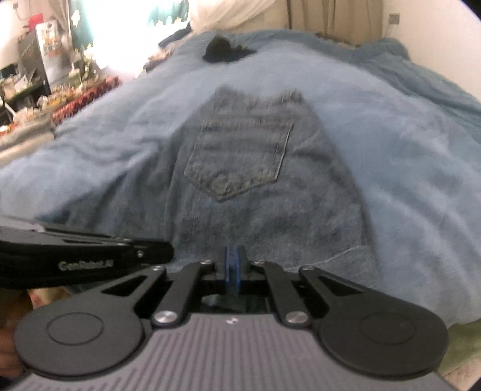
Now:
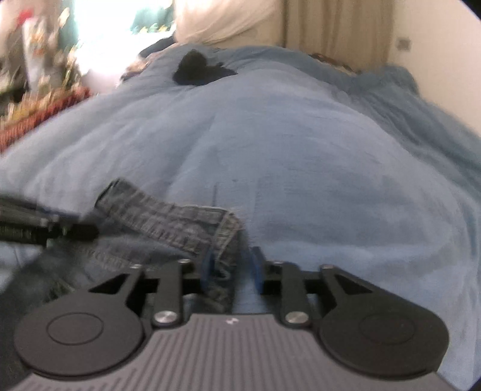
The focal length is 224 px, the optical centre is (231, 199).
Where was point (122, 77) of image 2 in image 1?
[145, 67]
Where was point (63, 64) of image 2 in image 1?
[81, 61]
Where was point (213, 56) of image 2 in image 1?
[233, 39]
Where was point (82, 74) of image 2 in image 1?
[100, 69]
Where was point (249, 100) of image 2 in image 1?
[282, 64]
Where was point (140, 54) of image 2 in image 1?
[159, 45]
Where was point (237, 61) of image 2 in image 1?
[254, 43]
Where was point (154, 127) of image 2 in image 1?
[222, 80]
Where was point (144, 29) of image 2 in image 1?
[160, 22]
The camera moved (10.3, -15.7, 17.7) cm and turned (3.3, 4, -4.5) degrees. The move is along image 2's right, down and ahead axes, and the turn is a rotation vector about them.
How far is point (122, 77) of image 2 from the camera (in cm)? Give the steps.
In image 1: (145, 67)
Lens distortion: too large to triangulate
Depth ≈ 150.9 cm
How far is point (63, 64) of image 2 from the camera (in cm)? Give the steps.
In image 1: (81, 61)
Lens distortion: too large to triangulate
Depth ≈ 164.3 cm
